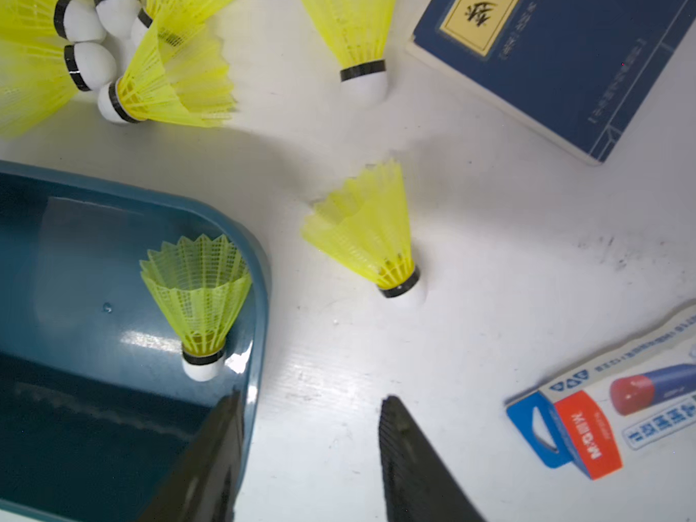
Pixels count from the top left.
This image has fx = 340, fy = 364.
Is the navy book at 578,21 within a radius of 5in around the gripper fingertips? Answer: No.
